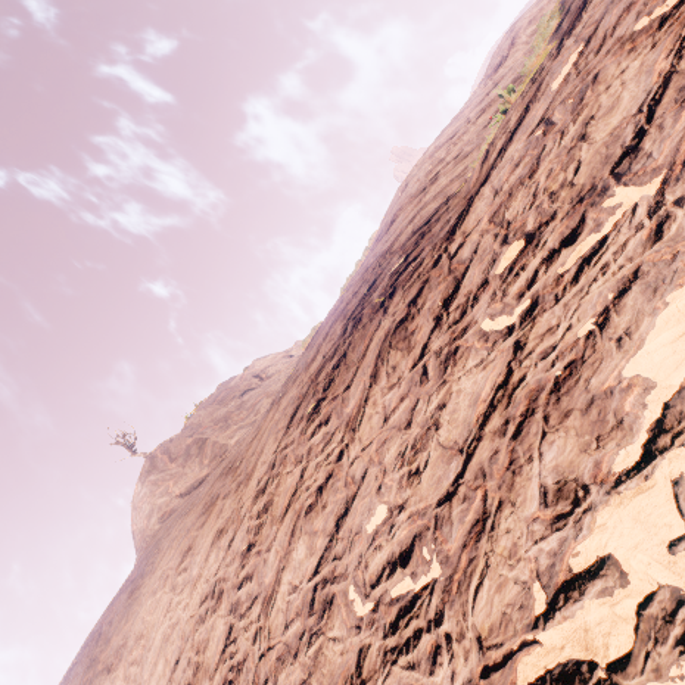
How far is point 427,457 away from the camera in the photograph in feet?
15.0

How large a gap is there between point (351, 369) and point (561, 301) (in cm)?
446

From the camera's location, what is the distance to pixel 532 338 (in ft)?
12.7

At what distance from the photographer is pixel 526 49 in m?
12.5

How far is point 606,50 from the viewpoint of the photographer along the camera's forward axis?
17.0 feet

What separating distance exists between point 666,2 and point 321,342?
295 inches

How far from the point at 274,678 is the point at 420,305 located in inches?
201

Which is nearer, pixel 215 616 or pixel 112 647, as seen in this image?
pixel 215 616

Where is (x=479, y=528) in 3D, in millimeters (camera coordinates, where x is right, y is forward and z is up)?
(932, 3222, -1279)

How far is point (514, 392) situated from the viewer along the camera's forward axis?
12.2 feet

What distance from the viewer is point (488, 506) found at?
326cm

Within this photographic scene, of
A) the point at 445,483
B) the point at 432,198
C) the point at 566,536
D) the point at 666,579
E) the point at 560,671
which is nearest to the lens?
the point at 666,579

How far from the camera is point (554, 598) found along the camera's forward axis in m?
2.29

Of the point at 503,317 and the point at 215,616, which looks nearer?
the point at 503,317

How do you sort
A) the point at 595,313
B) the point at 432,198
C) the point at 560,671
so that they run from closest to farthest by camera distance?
the point at 560,671 < the point at 595,313 < the point at 432,198

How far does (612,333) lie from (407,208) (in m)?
9.29

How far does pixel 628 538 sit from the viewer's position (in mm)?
2087

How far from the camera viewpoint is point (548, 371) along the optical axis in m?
3.41

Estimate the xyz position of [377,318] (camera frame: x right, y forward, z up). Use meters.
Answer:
(0.56, 7.87, 0.36)

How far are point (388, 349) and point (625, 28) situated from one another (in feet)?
13.6

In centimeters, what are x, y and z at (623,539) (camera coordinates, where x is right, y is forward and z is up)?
(122, 210, -87)

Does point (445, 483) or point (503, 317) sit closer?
point (445, 483)

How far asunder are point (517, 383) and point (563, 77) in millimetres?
4151
